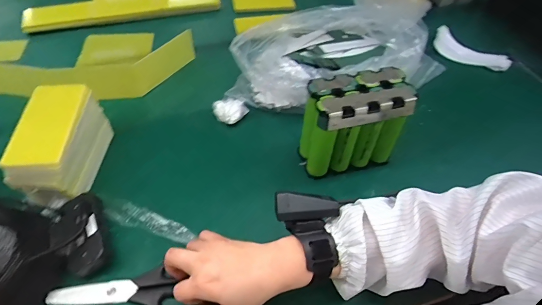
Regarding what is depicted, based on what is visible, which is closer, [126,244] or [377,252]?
[377,252]

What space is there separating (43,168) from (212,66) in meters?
0.393

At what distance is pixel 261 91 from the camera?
0.626 m

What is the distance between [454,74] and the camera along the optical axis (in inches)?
28.73

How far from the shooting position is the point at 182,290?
0.379 m

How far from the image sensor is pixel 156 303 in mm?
413

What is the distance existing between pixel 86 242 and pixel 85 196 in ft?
0.214

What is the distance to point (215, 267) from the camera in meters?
0.370

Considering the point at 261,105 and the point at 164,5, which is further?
the point at 164,5

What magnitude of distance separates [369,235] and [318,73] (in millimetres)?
312

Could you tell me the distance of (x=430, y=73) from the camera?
706 millimetres

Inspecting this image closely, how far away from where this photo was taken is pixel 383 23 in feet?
2.343

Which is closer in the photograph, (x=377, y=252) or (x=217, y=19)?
(x=377, y=252)

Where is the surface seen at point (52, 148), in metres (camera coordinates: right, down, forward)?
(-0.265, -0.005, 0.427)

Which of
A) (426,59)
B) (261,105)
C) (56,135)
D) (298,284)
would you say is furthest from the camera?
(426,59)

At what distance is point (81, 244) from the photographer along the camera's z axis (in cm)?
43.1

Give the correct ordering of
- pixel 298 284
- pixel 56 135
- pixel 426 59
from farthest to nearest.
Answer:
1. pixel 426 59
2. pixel 56 135
3. pixel 298 284

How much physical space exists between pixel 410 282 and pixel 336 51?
47.7 cm

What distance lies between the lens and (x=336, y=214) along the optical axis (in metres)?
0.391

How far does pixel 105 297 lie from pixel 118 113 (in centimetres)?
31.2

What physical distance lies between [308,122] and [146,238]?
0.269 m

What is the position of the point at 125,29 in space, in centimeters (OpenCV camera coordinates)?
(-31.7, -26.8, 76.6)

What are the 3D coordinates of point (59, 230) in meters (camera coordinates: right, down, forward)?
(-0.266, 0.099, 0.443)
